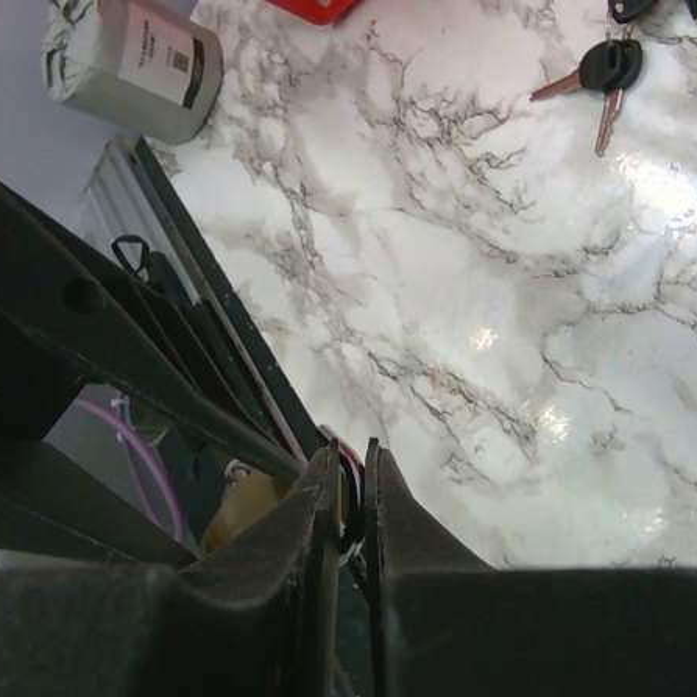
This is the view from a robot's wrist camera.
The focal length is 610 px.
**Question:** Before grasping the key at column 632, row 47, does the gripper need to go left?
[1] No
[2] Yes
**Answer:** [1] No

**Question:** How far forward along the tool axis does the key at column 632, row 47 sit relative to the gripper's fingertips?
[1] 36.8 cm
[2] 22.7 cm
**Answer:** [2] 22.7 cm

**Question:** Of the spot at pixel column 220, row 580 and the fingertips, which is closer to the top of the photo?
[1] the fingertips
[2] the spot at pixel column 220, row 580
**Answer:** [1] the fingertips

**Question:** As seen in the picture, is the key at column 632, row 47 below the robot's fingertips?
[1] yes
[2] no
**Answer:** [2] no

